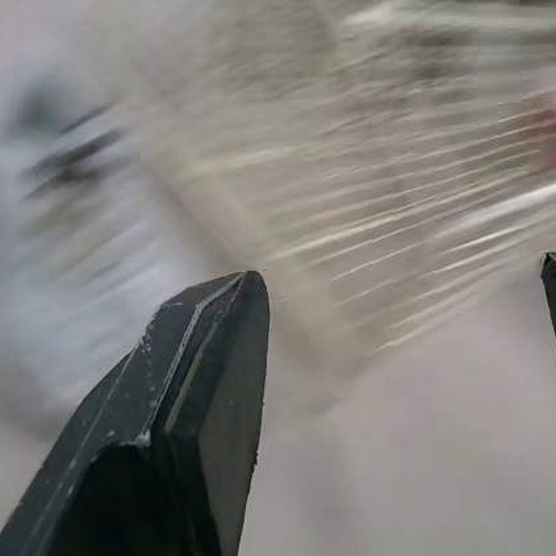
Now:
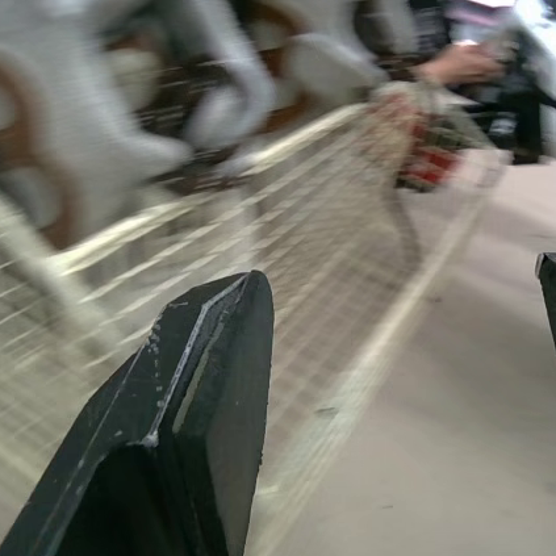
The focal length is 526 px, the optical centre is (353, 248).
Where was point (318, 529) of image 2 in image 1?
[406, 374]
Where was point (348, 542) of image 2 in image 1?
[430, 392]
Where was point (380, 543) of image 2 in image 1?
[457, 404]
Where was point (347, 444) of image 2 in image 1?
[445, 328]
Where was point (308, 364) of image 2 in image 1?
[424, 262]
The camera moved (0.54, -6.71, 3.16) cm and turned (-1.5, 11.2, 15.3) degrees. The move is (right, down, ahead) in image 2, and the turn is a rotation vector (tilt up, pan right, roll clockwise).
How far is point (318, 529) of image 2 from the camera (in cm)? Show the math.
In image 1: (406, 374)
Lens distortion: small
Corrected for the turn = (406, 374) rotated by (1.5, -11.2, -15.3) degrees = (333, 354)
Shift in y = 354 - 529 = -175 px
Pixels from centre = 354 - 248 = 106 px
Depth = (focal length · move down - pixels from centre · move ahead) / shift = (526 · (-6.71) - 106 · 3.16) / (-175) = (-3529.46 - 334.96) / (-175) = -3864.42 / (-175) = 22.1 cm
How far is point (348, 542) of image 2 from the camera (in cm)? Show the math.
In image 1: (430, 392)
Lens distortion: small
Corrected for the turn = (430, 392) rotated by (1.5, -11.2, -15.3) degrees = (360, 364)
Shift in y = 364 - 542 = -178 px
Pixels from centre = 364 - 248 = 116 px
Depth = (focal length · move down - pixels from centre · move ahead) / shift = (526 · (-6.71) - 116 · 3.16) / (-178) = (-3529.46 - 366.56) / (-178) = -3896.02 / (-178) = 21.9 cm
